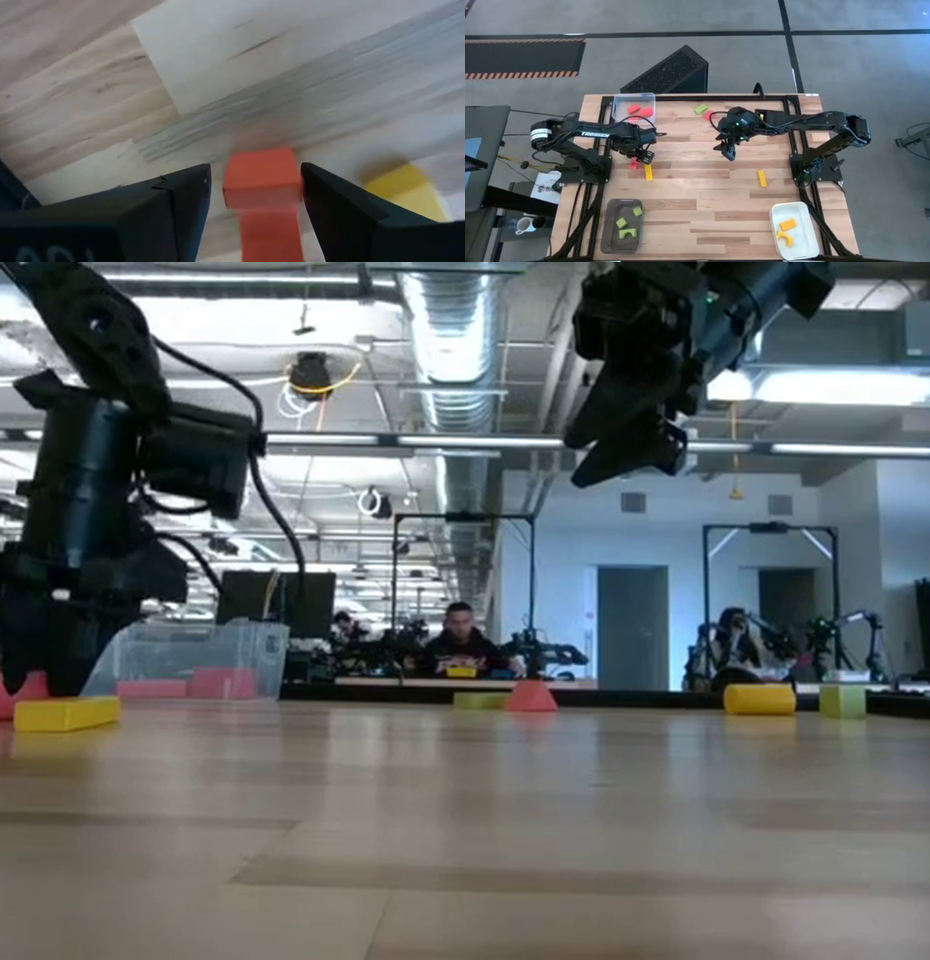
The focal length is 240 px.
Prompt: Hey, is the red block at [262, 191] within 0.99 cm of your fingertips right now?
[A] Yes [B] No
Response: [B] No

